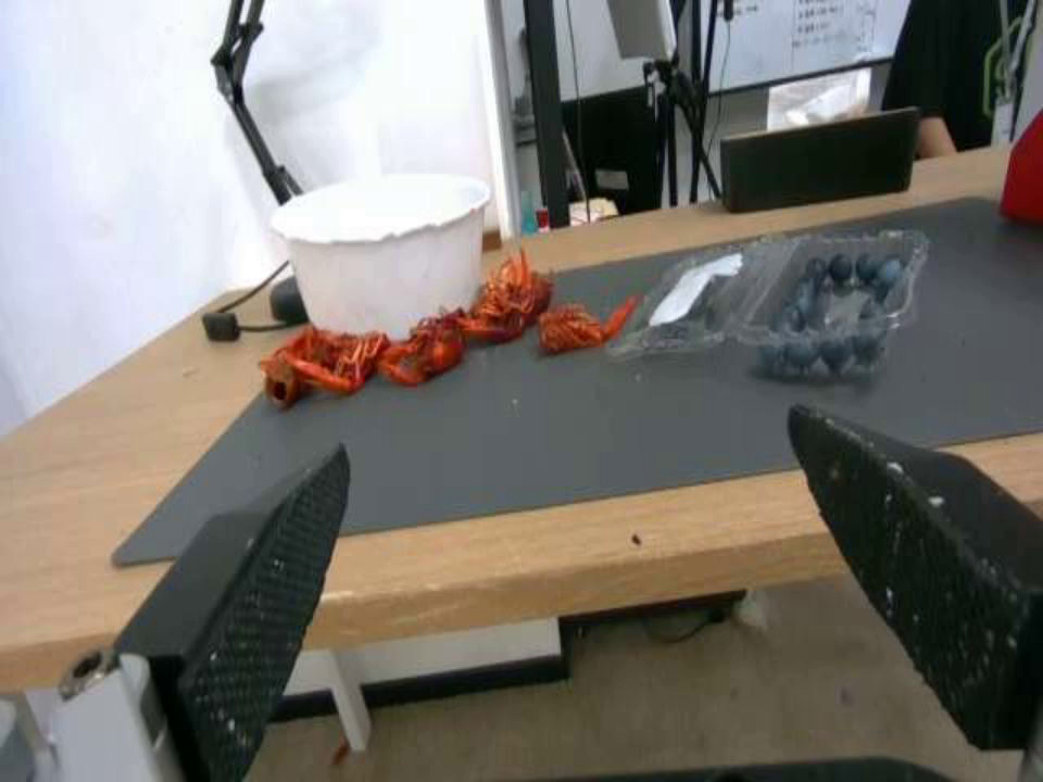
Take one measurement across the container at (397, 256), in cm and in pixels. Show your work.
Physical span ~ 18.1 cm
Opposite edges: (289, 256), (479, 256)
Span in pixels = 479 - 289 = 190 px
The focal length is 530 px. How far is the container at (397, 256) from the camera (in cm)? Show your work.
Distance from the camera = focal length * physical span / span in pixels = 530 * 18.1 / 190 = 50.5 cm
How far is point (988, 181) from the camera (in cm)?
66.3
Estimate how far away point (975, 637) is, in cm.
7.2
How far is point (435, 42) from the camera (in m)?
0.778
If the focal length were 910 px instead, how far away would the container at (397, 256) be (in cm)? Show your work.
Distance from the camera = focal length * physical span / span in pixels = 910 * 18.1 / 190 = 86.7 cm
